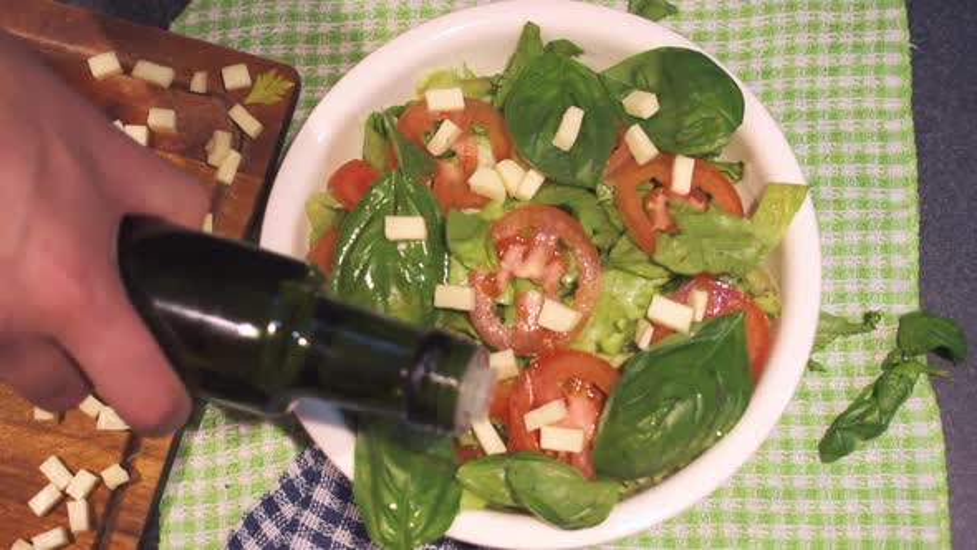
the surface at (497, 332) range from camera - 25.5 inches
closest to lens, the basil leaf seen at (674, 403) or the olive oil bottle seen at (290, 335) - The olive oil bottle
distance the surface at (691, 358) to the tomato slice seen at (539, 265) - 3.0 inches
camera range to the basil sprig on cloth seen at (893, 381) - 27.8 inches
